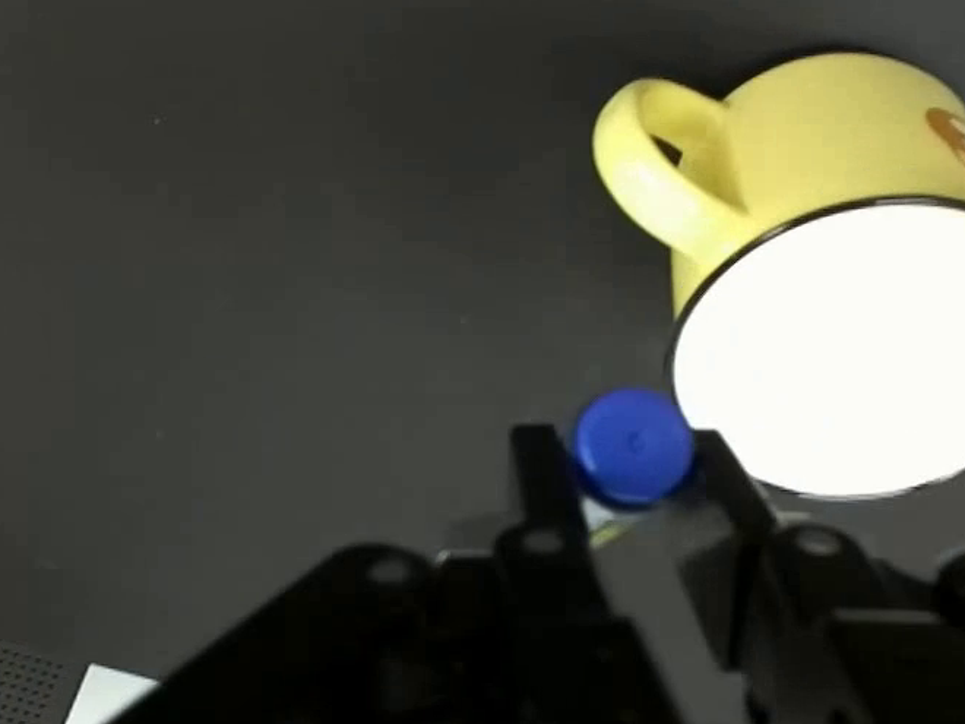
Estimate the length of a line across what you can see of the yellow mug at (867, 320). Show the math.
Actual span ≈ 11.5 cm
Endpoints: (781, 65), (923, 483)
Apparent span = sqrt((923 - 781)^2 + (483 - 65)^2) = 441 px
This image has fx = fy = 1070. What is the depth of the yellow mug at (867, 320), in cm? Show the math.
Depth = focal length * actual span / apparent span = 1070 * 11.5 / 441 = 27.9 cm
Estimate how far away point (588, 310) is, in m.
0.374
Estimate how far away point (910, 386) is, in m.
0.266
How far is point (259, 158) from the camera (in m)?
0.350
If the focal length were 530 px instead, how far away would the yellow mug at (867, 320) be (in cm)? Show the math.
Depth = focal length * actual span / apparent span = 530 * 11.5 / 441 = 13.8 cm
